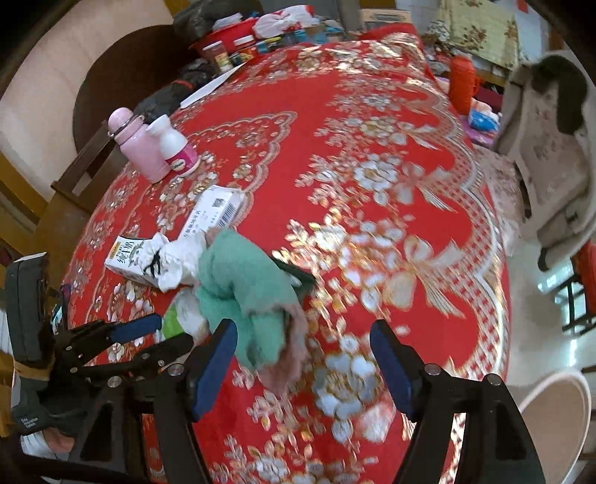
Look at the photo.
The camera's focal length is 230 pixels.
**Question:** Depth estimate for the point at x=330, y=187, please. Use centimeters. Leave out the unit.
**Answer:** 23.1

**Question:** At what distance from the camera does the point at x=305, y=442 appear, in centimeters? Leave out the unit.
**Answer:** 13.2

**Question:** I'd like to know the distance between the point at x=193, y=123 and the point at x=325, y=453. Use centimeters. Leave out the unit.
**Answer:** 66.6

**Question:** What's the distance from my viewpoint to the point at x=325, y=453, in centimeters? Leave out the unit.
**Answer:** 12.4

